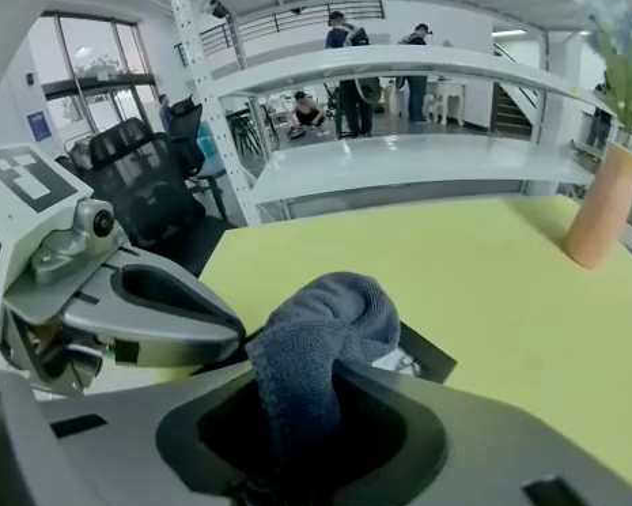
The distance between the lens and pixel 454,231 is 21.5 centimeters.
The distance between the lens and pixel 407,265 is 19.0 centimeters.
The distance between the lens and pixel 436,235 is 21.4 centimeters.
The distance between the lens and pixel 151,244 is 92.9 centimeters.
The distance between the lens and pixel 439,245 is 20.3 centimeters.
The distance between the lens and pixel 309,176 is 72.2 centimeters.
